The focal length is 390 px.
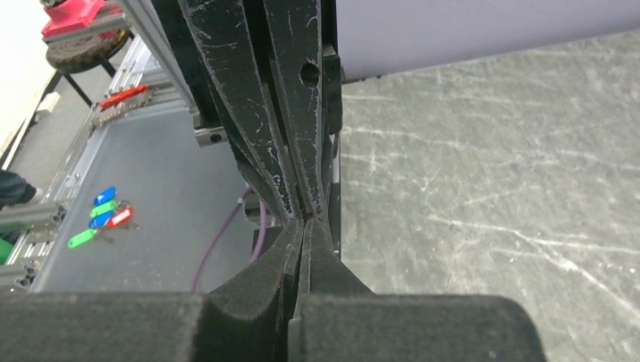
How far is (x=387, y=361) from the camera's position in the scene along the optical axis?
30 mm

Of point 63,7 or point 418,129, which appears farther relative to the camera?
point 63,7

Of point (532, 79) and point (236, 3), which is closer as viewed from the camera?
point (236, 3)

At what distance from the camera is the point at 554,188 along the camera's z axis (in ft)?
1.635

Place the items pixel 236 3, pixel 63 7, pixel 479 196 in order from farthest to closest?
pixel 63 7, pixel 479 196, pixel 236 3

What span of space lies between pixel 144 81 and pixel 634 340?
0.982 m

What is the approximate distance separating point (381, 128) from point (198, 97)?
47.8cm

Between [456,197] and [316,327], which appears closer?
[316,327]

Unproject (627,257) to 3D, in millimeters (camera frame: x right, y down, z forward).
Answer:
(342, 86, 428)

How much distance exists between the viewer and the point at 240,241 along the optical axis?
564 millimetres

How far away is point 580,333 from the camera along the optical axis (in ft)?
1.298

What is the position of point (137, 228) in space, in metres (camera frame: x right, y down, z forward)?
(-0.299, 0.078, 0.633)

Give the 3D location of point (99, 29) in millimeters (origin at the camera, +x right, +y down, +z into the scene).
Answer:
(-664, -458, 1157)

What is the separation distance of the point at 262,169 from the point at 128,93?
0.866 m

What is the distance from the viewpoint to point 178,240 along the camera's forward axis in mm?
595

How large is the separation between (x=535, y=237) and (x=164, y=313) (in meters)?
0.517

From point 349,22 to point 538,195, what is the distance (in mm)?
416

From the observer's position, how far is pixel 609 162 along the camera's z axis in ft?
1.643

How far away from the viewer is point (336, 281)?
0.086m

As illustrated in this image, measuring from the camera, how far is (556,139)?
1.773 feet

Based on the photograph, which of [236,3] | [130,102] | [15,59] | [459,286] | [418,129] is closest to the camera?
[236,3]

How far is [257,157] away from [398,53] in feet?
2.081

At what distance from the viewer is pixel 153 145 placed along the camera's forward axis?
0.756 meters
